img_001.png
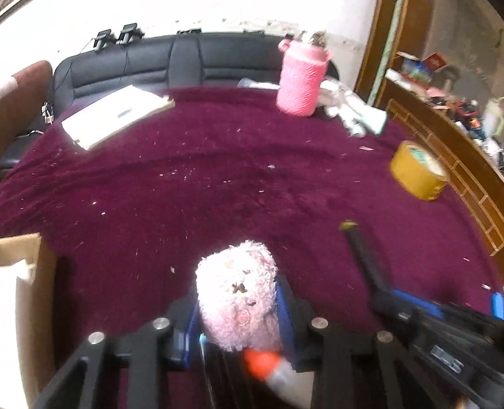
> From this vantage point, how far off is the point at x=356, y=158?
331 millimeters
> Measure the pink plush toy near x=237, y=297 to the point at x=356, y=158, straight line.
321 millimeters
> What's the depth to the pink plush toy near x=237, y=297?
92 millimeters
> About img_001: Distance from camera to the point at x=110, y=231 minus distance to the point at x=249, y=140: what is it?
-135 millimeters
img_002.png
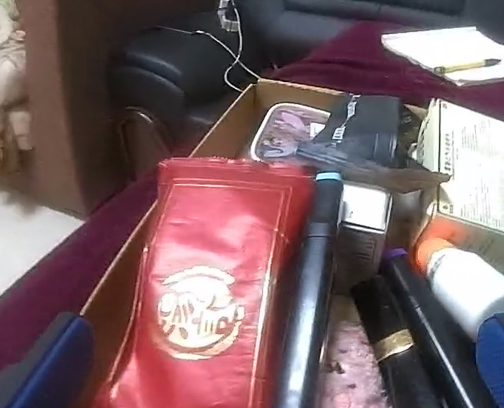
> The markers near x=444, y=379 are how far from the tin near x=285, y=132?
189 millimeters
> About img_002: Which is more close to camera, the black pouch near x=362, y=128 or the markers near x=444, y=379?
the markers
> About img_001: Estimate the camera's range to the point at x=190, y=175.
250 millimeters
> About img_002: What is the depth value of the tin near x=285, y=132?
296 millimeters
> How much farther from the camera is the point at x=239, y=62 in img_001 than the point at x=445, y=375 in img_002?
960 millimeters
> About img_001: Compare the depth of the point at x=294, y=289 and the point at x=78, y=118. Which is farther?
the point at x=78, y=118
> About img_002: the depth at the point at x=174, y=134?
1348 millimeters
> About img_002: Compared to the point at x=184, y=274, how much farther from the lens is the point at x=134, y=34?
1187 millimeters
